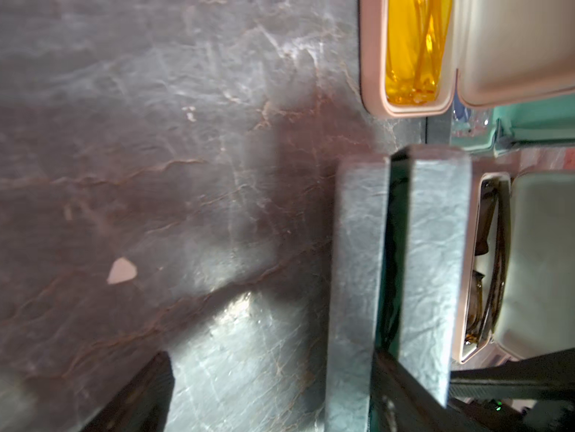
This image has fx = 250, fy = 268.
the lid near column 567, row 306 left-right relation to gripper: right
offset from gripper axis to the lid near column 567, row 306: right: 0.243m and down: 0.064m
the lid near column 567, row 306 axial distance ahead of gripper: 0.091m
